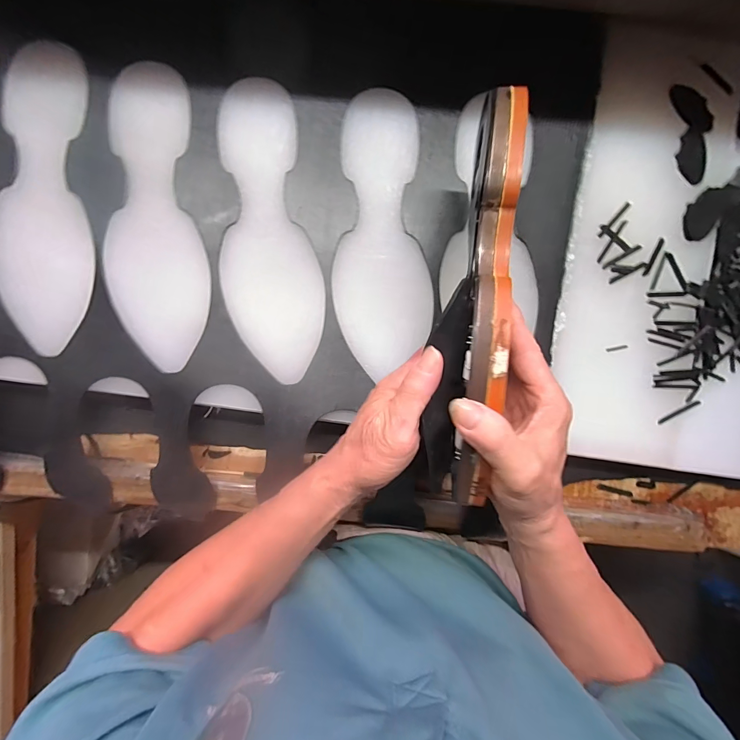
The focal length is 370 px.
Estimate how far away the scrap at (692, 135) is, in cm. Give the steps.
Opposite edges: (685, 85), (696, 185)
True size ≈ 10.2 cm
Size in the image = √((696 − 685)² + (185 − 85)²) = 101 px
Distance from the camera = focal length × true size / size in the image = 370 × 10.2 / 101 = 37.4 cm
